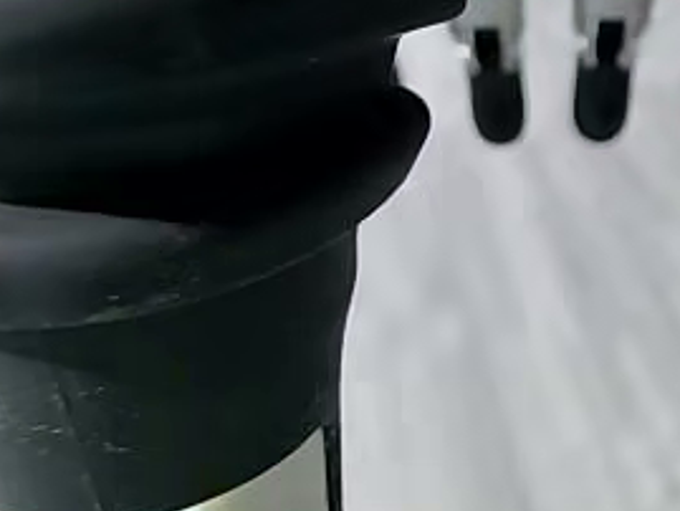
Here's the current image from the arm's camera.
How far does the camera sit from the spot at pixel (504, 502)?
35.9 inches
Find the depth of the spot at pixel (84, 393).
2.7 inches
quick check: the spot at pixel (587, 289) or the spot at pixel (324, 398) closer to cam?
the spot at pixel (324, 398)
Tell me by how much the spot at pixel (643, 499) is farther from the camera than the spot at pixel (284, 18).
27.3 inches
